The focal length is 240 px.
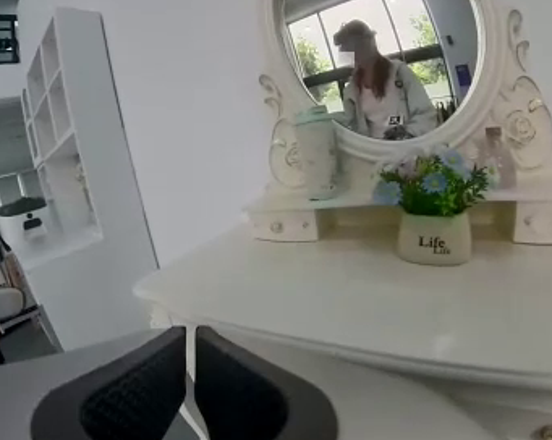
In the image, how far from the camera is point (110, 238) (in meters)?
0.904

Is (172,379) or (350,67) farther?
(350,67)

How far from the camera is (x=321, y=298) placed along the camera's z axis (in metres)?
0.365

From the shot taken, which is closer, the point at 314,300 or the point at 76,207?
the point at 314,300

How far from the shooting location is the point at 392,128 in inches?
21.03

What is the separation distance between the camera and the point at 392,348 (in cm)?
25.7

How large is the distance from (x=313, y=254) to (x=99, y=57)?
1.252 metres

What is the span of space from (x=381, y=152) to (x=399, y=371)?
0.427 metres

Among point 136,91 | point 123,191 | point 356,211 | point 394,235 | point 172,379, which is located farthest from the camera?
point 123,191

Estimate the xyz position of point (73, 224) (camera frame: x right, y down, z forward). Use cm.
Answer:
(-131.8, 3.6, 125.2)

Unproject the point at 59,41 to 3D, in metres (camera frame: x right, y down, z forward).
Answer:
(-0.875, -0.812, 0.633)

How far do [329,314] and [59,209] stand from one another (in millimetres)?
1677

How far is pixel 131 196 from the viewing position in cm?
100.4

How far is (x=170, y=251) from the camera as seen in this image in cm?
105.5

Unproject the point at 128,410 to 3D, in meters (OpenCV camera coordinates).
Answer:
(-0.042, 0.063, 0.057)

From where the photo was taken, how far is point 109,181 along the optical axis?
89.8cm

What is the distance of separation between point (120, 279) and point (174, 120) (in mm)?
749

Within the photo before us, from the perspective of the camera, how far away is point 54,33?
0.672 meters

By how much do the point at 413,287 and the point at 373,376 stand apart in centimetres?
14.2

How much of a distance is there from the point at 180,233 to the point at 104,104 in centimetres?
70.9

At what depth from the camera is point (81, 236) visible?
0.941 metres

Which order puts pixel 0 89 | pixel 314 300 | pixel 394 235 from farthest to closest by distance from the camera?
pixel 0 89 → pixel 394 235 → pixel 314 300

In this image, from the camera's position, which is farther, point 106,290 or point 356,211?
point 106,290
